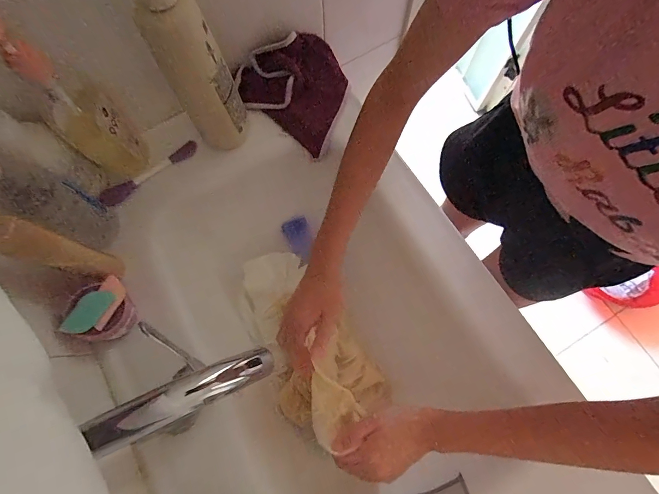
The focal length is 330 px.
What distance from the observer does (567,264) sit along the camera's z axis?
50.2cm

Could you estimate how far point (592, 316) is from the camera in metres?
1.214

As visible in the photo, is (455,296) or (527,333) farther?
(455,296)

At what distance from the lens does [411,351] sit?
1.828 feet

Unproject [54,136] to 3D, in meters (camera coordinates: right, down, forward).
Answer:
(-0.337, -0.136, 0.403)

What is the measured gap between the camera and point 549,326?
125.6 cm

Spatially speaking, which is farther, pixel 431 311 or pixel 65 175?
pixel 431 311

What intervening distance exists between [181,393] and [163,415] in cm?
1.4

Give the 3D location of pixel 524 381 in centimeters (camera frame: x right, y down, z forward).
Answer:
(28.3, 19.5, 47.7)

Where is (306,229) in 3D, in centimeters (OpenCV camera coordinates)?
(-4.1, -3.1, 58.8)

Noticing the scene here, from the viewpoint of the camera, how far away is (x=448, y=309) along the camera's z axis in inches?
22.56

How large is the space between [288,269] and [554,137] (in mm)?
412

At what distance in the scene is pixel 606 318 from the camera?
1194mm

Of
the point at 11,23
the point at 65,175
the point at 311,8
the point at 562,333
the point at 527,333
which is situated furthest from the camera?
the point at 562,333

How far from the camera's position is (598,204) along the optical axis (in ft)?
0.966

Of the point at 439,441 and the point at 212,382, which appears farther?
the point at 439,441

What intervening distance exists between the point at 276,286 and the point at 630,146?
1.529ft

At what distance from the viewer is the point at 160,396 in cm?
19.7

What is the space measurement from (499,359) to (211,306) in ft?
1.570

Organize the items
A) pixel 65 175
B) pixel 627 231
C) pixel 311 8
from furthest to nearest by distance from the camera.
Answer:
pixel 311 8 > pixel 65 175 > pixel 627 231

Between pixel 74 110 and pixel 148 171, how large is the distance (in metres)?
0.119

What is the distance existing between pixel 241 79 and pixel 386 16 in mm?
317

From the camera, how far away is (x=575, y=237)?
487mm
